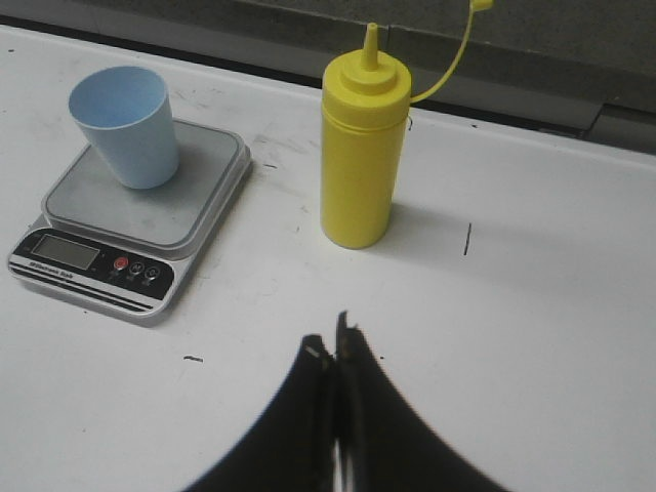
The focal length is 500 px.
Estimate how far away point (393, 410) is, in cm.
8.0
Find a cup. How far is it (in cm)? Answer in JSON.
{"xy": [119, 107], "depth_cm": 42.6}
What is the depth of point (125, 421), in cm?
36.8
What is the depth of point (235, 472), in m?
0.065
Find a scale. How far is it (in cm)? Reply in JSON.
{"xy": [113, 248], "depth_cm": 42.8}
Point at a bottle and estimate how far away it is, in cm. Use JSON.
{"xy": [365, 101], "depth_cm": 32.8}
